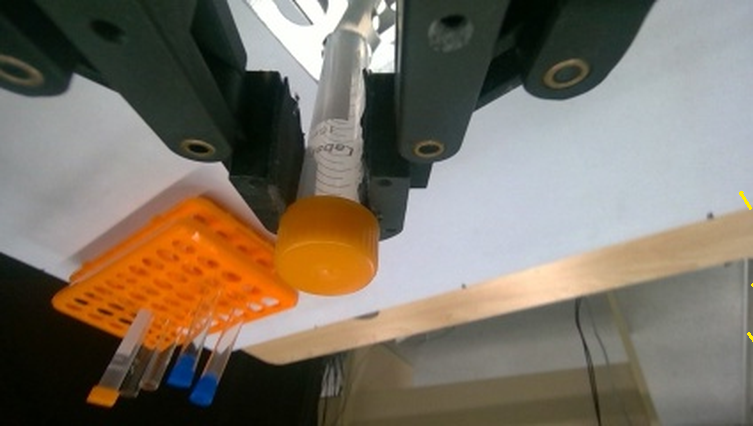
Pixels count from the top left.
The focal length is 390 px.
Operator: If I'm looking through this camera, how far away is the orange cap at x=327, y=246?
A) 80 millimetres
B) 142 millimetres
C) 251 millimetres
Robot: A
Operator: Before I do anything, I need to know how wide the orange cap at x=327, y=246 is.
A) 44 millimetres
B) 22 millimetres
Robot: B
